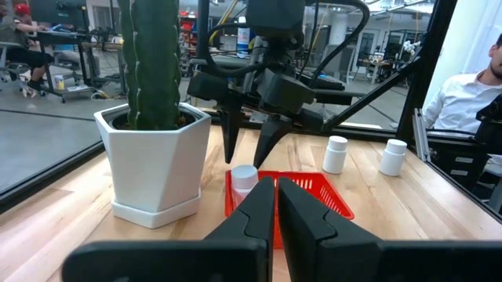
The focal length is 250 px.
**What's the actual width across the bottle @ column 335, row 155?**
4.2 cm.

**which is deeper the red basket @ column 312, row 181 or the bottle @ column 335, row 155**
The bottle.

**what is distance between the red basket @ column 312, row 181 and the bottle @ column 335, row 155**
13.2 cm.

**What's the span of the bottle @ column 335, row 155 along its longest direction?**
8.1 cm.

